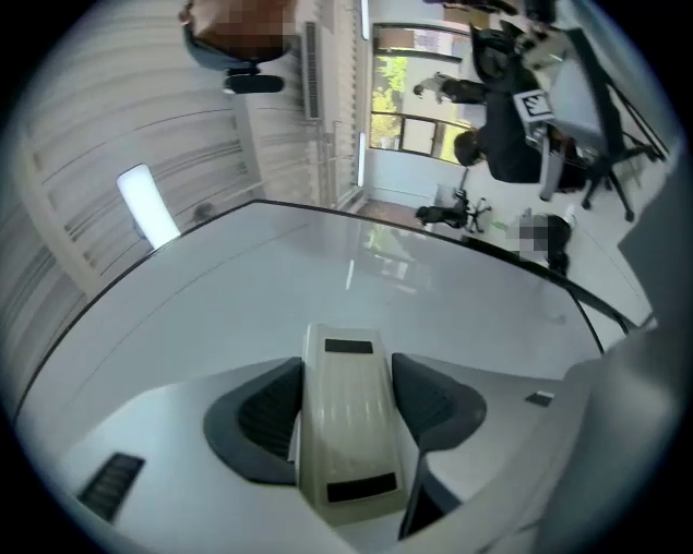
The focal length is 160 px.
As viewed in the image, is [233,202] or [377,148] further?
[377,148]

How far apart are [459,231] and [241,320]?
12.346ft

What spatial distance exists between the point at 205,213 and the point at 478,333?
1598 mm

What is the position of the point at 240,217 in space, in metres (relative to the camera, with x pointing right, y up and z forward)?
(-0.265, 0.148, 0.359)

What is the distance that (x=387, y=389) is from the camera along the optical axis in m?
0.08

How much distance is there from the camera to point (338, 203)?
3601 mm

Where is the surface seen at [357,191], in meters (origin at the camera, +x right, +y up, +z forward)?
(0.310, 2.448, 4.383)

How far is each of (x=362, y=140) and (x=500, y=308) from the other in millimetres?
4841

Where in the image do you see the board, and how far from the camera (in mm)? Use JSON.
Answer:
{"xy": [358, 293], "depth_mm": 203}

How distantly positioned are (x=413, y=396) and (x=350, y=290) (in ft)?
0.49

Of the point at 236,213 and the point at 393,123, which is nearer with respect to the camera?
the point at 236,213

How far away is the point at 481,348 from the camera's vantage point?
151 millimetres

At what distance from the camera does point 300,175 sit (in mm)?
2448

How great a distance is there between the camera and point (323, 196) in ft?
10.51

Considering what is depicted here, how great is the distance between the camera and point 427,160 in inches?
143.80

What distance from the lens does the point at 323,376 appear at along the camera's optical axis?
0.266 feet

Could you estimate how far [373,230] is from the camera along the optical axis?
322 mm

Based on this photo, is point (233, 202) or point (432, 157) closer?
point (233, 202)

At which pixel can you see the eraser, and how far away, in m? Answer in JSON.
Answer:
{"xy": [345, 418], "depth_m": 0.067}
